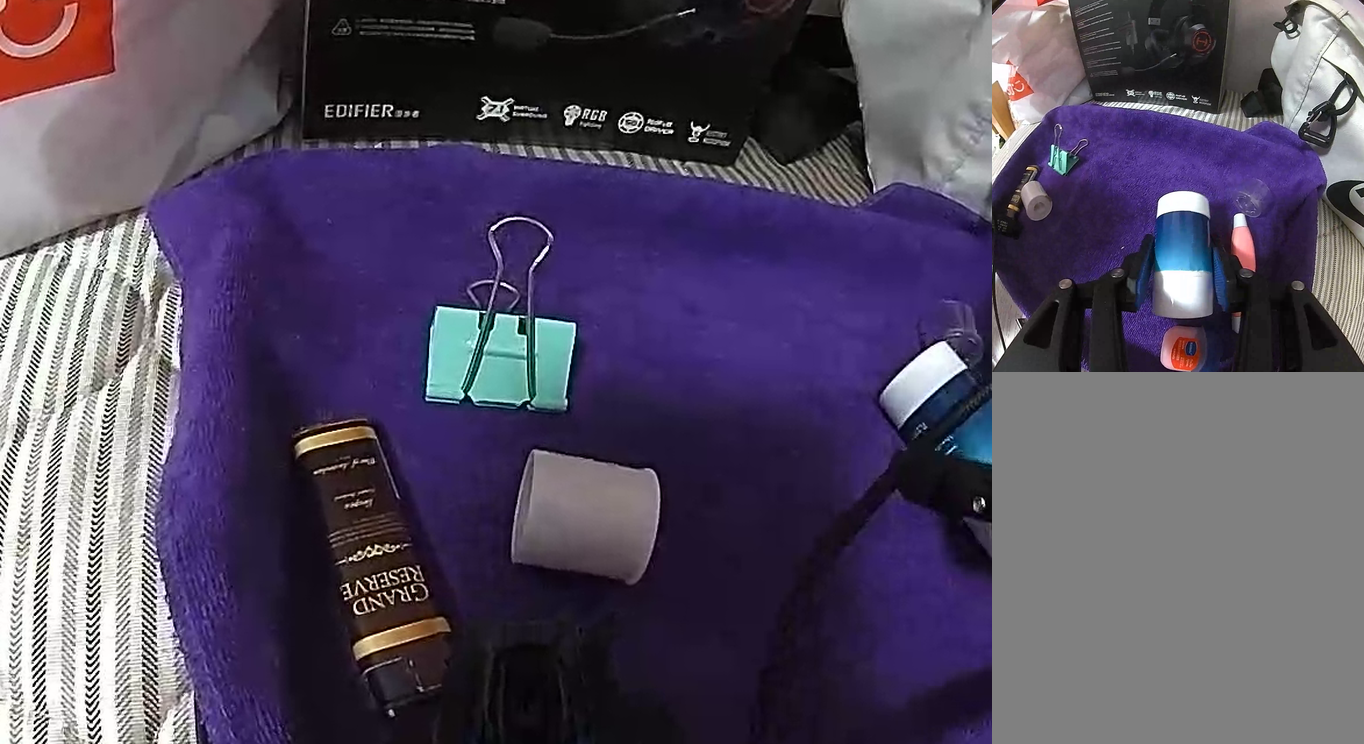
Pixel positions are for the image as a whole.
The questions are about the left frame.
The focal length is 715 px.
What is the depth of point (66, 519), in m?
0.166
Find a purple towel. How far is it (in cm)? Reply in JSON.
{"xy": [746, 316], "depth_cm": 25.2}
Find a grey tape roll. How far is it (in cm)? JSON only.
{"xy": [584, 514], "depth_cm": 16.5}
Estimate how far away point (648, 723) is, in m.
0.091
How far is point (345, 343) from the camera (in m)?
0.204
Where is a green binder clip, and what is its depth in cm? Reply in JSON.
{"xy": [501, 358], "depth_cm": 20.2}
